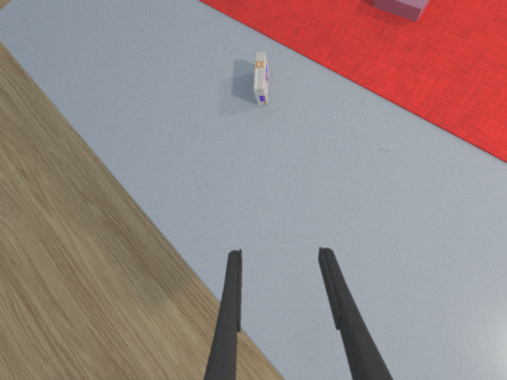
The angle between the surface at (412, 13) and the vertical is 0°.
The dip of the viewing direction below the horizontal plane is 72°.
